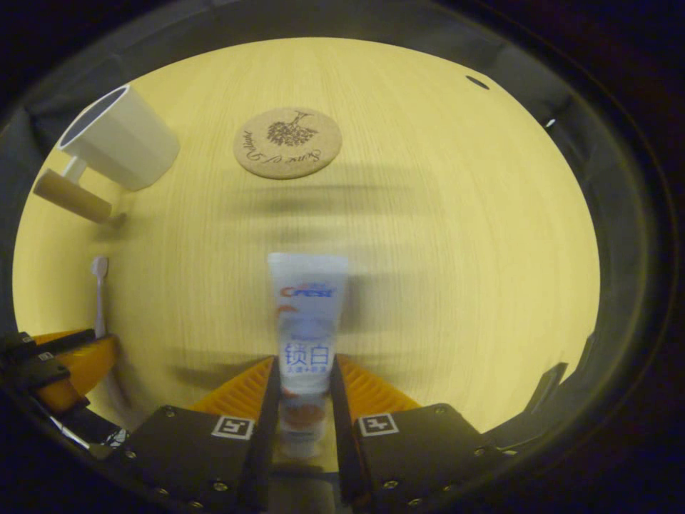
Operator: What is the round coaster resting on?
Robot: On the table
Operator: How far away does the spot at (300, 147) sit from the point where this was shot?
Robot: 171 mm.
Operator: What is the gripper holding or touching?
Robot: It has a tube of Crest toothpaste between its fingers.
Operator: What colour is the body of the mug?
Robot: The body of the mug is white.
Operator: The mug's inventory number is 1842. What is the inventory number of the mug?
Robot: 1842
